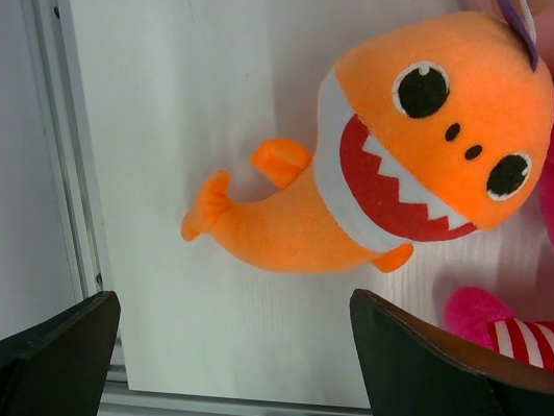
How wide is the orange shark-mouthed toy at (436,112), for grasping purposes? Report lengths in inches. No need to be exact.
4 in
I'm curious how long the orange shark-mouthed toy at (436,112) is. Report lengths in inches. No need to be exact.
7 in
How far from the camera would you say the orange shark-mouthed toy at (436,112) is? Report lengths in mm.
177 mm
